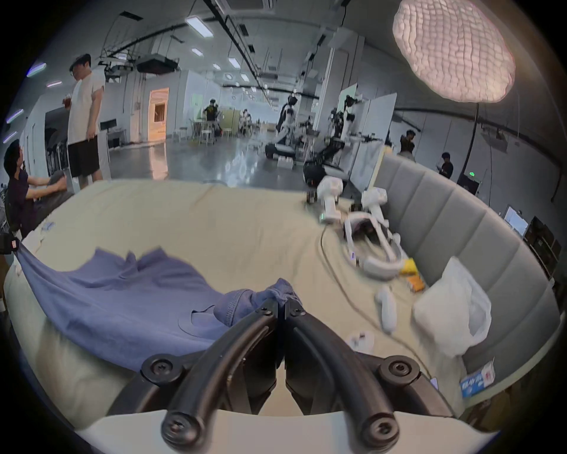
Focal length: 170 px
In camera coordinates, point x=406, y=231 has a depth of 583 mm.
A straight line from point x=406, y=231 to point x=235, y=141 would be 5790 mm long.
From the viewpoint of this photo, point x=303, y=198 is 861 mm away.
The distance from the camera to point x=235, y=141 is 5075 mm.
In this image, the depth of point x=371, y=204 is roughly 698 mm.
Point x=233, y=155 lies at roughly 3580 mm from the camera.
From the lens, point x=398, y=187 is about 648 mm away.
